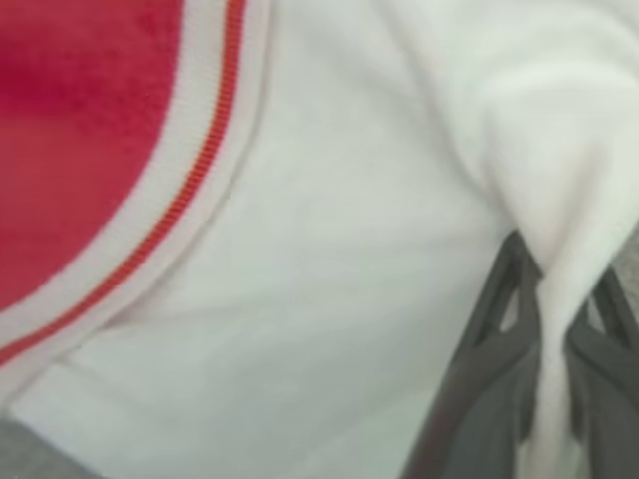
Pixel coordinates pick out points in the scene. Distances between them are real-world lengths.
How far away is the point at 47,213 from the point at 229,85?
0.126 ft

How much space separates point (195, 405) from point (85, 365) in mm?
21

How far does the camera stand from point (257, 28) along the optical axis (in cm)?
12.8

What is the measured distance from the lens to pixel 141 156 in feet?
0.431

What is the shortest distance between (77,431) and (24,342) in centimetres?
1.8

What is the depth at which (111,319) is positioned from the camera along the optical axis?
132 millimetres

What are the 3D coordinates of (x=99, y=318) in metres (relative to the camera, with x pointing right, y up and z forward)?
(-0.036, -0.013, 0.131)

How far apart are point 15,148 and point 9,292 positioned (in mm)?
25

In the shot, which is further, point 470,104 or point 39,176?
point 39,176

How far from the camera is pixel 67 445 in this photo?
13.4 cm

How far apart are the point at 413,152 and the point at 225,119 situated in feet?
0.115

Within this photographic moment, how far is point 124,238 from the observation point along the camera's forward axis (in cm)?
13.1

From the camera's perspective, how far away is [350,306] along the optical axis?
0.120 meters

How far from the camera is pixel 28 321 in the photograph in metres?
0.133

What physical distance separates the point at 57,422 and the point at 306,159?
63mm

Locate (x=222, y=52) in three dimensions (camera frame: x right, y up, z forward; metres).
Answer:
(-0.017, 0.035, 0.129)

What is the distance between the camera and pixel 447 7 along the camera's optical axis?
0.371 feet

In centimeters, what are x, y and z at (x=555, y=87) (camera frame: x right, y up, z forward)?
(4.0, 2.6, 10.7)

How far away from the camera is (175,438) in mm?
128
